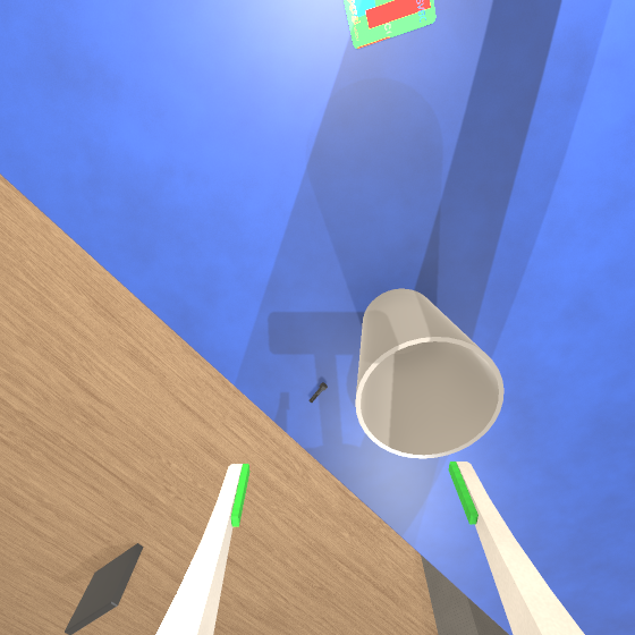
The bolt at pixel column 319, row 391 is at a depth of 0.380 metres.
The range from the camera to pixel column 367, row 557 is 1.823 metres.
The distance of the bolt at pixel column 319, row 391 from the cup at pixel column 422, row 379 is about 0.097 metres.
In camera coordinates, the cup at pixel column 422, row 379 has a depth of 0.330 metres.
Along the camera's viewing axis, pixel column 83, row 577 is 1.915 metres out.
The estimated depth of pixel column 416, row 119 from the camera is 0.291 metres.
The distance between the lens and pixel column 304, row 597 is 1.945 metres.
